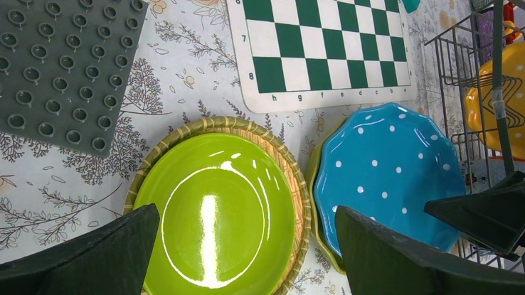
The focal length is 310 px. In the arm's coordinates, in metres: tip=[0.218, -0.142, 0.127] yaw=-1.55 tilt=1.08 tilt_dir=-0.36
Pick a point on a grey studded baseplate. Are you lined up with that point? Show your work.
Grey studded baseplate: pixel (40, 53)
Where the gripper would land if it went straight down: (170, 208)
Offset right in the image ≈ -0.089 m
Offset up in the image ≈ 0.101 m
Image right, in the arm's axes = (cos(yaw), sin(yaw)) = (cos(-1.55), sin(-1.55)) = (0.021, -1.000)
Image up, in the arm's axes = (-sin(yaw), cos(yaw)) = (1.000, 0.021)
Move = offset right × image right + offset up × image up = -0.089 × (0.021, -1.000) + 0.101 × (1.000, 0.021) = (0.099, 0.091) m
New position = tip + move = (0.218, -0.142) + (0.099, 0.091) = (0.317, -0.051) m
Distance to move = √(0.099² + 0.091²) = 0.134 m
Lined up (within 0.02 m)? 0.134 ≥ 0.02, so no
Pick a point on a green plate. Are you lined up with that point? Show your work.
Green plate: pixel (216, 188)
Where the gripper would land if it went straight down: (170, 208)
Offset right in the image ≈ 0.039 m
Offset up in the image ≈ 0.016 m
Image right, in the arm's axes = (cos(yaw), sin(yaw)) = (cos(-1.55), sin(-1.55)) = (0.021, -1.000)
Image up, in the arm's axes = (-sin(yaw), cos(yaw)) = (1.000, 0.021)
Move = offset right × image right + offset up × image up = 0.039 × (0.021, -1.000) + 0.016 × (1.000, 0.021) = (0.017, -0.039) m
New position = tip + move = (0.218, -0.142) + (0.017, -0.039) = (0.235, -0.181) m
Distance to move = √(0.017² + (-0.039)²) = 0.043 m
Lined up (within 0.02 m)? 0.043 ≥ 0.02, so no
